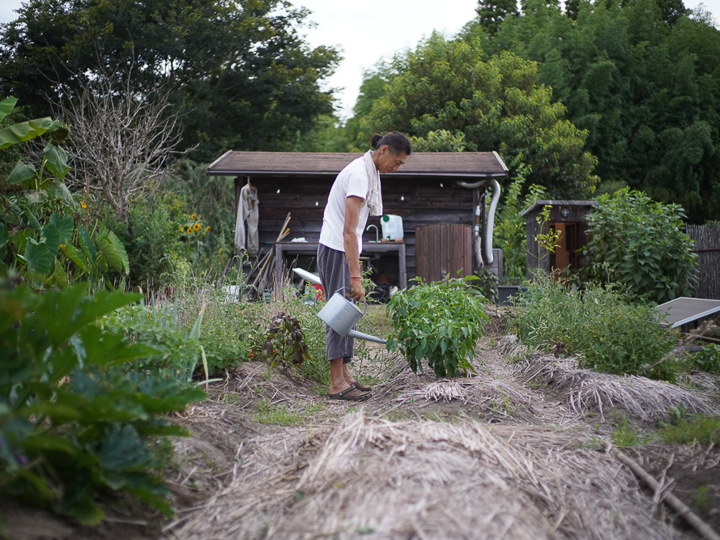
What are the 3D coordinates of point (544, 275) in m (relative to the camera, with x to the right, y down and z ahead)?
(1.95, 0.06, 6.07)

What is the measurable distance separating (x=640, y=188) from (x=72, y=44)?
2035cm

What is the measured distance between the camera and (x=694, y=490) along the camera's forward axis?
230 cm

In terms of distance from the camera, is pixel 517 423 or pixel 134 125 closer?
pixel 517 423

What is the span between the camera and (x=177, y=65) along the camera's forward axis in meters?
17.3

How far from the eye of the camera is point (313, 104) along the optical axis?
19138mm

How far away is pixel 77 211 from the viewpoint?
5506 millimetres

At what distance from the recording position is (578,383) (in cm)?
394

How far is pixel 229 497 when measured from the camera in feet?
7.26

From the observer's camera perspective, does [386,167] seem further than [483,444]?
Yes

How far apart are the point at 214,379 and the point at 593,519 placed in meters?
2.22

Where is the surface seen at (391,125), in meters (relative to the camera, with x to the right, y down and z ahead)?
(1.10, -5.03, 19.91)

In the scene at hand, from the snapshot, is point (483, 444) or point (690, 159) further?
point (690, 159)

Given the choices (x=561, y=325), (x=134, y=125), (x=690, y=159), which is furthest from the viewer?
(x=690, y=159)

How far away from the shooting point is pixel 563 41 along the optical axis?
23.5 metres

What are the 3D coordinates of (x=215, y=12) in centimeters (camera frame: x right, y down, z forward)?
(-440, -781, 1716)

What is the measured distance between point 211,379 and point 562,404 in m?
2.27

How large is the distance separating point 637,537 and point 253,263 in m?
9.08

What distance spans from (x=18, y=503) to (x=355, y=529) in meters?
1.02

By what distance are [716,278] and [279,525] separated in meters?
7.72

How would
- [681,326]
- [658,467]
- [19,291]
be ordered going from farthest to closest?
[681,326]
[658,467]
[19,291]

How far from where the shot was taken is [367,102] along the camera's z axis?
28315 millimetres

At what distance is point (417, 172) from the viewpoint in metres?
10.1
